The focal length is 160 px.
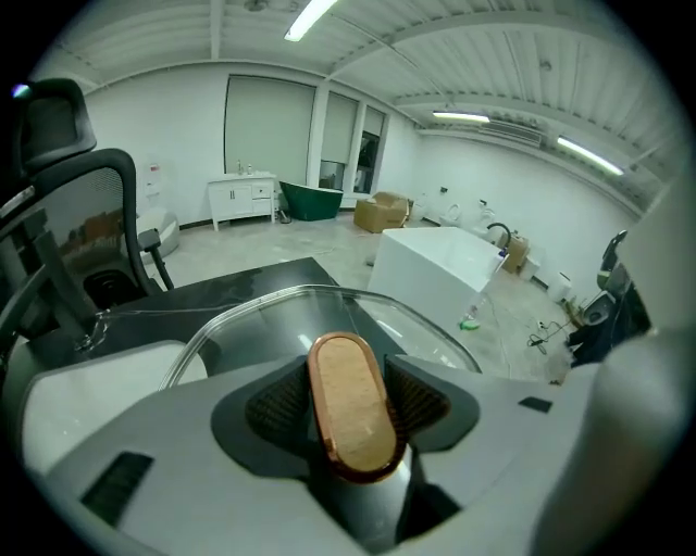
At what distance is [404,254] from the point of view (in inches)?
38.71

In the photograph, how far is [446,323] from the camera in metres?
0.825

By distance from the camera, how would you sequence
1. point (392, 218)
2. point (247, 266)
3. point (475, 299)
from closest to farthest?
point (475, 299) < point (247, 266) < point (392, 218)

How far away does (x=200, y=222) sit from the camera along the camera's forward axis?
81.61 inches

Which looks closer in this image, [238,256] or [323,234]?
[238,256]

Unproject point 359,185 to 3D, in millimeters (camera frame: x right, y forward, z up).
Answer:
(315, 3831, 2297)

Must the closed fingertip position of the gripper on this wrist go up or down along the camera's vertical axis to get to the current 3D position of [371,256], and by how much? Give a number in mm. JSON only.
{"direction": "up", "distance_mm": 286}

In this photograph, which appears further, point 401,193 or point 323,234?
point 401,193

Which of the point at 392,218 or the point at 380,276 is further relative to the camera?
the point at 392,218

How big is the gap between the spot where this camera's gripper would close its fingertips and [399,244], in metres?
0.971

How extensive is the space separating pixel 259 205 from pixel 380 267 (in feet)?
7.036

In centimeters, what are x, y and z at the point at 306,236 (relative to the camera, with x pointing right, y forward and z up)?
(-56.6, 221.1, 55.4)

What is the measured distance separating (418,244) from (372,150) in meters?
3.704

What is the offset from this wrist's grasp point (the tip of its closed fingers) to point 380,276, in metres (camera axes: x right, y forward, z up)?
(0.240, 1.103, 0.050)

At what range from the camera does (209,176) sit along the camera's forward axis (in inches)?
73.73

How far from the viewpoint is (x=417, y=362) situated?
7.8 centimetres

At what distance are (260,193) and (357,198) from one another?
7.316 ft

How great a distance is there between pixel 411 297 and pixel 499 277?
94.73 inches

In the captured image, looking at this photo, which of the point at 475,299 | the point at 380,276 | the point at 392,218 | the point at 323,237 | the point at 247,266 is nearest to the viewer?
the point at 475,299

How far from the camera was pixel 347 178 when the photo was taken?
11.336 feet

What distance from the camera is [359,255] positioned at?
1.968 meters

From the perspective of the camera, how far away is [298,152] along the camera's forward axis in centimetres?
258.8

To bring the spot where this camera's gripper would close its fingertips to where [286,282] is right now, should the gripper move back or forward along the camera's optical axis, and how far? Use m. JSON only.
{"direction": "forward", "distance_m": 0.108}

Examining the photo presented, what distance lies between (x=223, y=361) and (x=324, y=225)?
272.4cm

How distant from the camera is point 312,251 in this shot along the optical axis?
1.881 m

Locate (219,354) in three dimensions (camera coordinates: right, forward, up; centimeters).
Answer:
(-13.7, 14.0, -8.5)

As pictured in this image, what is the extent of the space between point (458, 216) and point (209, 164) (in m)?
4.984
